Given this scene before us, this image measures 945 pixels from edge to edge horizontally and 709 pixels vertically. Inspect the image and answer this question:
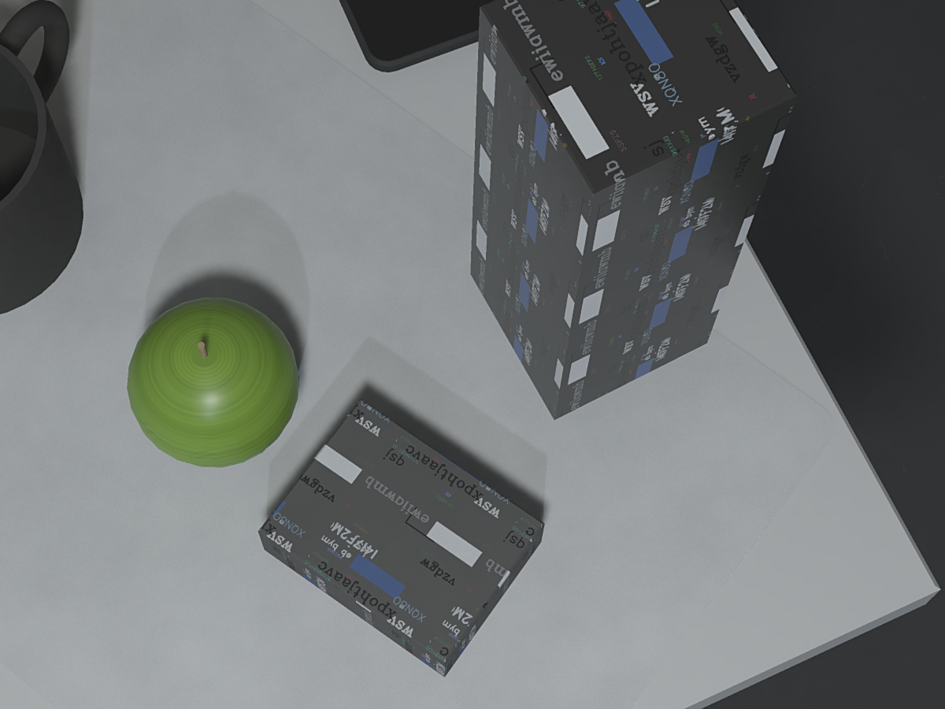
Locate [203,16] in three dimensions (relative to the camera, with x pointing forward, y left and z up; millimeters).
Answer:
(813, 115, 144)

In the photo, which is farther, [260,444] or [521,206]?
[260,444]

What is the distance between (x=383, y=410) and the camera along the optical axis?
0.752 meters

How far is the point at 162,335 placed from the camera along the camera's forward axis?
0.703 metres

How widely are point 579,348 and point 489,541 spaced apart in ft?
0.266

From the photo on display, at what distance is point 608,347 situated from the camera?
70.0 centimetres

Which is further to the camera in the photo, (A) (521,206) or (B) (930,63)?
(B) (930,63)

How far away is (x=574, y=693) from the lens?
0.714 meters

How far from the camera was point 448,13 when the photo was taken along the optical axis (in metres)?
0.807

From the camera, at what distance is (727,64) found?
1.873 feet

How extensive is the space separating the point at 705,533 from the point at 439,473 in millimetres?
108

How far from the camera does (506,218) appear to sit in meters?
0.670

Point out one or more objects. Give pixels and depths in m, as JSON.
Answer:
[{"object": "mug", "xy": [50, 176], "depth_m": 0.719}]

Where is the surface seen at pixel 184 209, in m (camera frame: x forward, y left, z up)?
(0.781, 0.118, 0.059)

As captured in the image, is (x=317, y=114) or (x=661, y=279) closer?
(x=661, y=279)

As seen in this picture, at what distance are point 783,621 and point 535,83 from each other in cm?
26.1

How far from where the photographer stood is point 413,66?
80.7 cm

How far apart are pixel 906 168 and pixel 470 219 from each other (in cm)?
88.3
